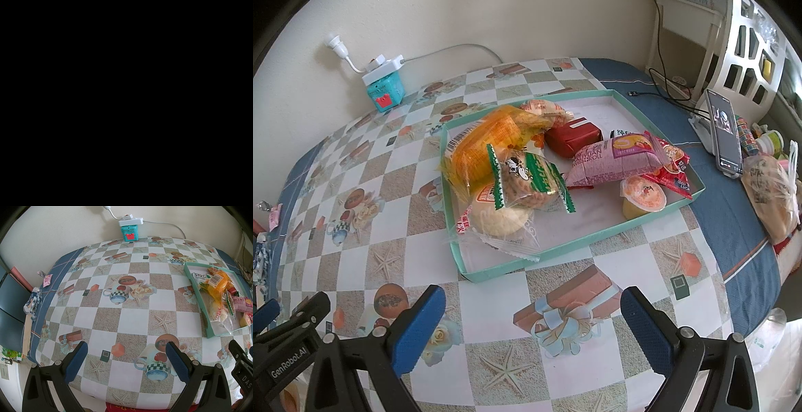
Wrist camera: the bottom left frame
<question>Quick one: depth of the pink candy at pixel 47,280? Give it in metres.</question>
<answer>Around 0.366 metres.</answer>
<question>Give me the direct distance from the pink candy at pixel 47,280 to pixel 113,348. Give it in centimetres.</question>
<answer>Around 49.4 centimetres.</answer>
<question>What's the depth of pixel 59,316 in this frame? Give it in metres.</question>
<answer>Around 0.270 metres.</answer>
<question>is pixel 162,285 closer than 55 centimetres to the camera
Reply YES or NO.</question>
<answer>YES.</answer>
